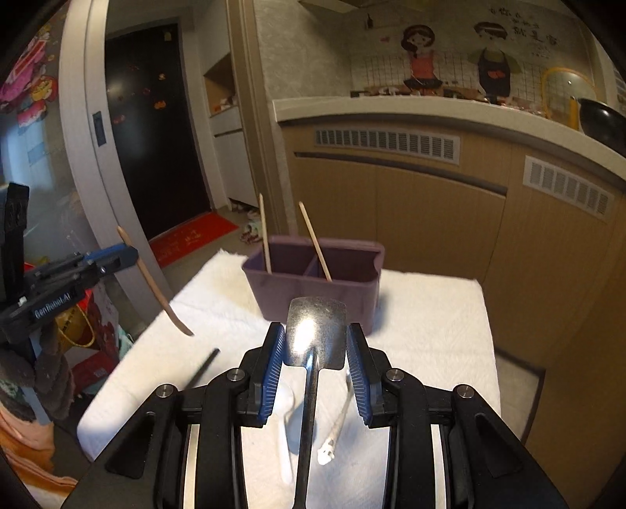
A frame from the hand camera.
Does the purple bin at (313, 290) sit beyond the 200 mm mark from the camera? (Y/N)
Y
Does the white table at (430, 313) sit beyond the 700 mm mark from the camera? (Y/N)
N
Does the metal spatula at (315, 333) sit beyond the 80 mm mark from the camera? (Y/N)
Y
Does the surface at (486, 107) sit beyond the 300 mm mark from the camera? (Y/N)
Y
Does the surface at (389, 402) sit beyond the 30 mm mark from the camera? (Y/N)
Y
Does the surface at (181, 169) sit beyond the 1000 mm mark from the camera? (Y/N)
Y
